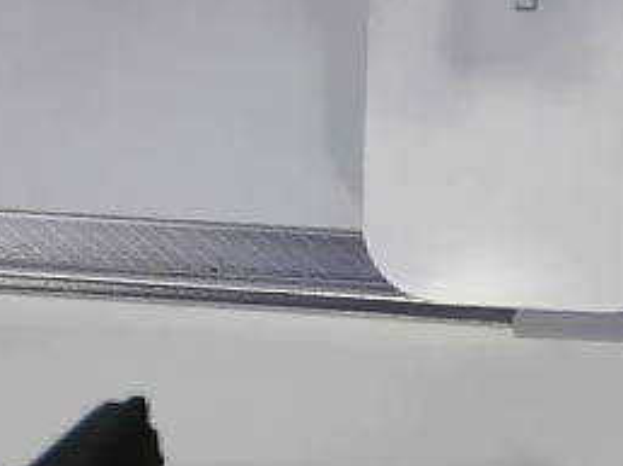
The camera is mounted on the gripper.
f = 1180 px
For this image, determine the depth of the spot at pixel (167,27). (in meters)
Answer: Roughly 0.278 m.
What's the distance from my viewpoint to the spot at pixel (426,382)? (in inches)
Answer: Roughly 10.4 in.
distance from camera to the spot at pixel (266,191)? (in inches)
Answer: Roughly 10.7 in.
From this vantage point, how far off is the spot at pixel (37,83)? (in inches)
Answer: Roughly 11.2 in.
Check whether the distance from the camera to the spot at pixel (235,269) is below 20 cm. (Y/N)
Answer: N.
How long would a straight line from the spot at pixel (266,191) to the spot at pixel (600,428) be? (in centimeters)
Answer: Roughly 9.1 cm.
